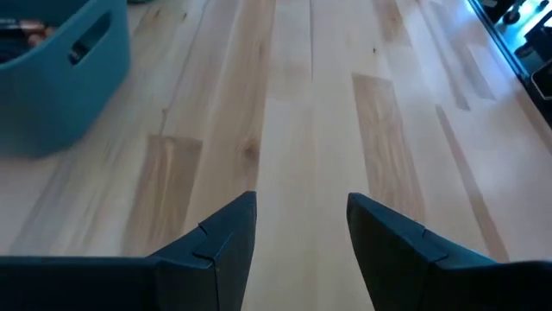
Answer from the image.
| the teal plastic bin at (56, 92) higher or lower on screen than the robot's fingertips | Higher |
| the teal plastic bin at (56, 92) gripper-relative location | Left by 0.132 metres, then up by 0.038 metres, then forward by 0.057 metres |
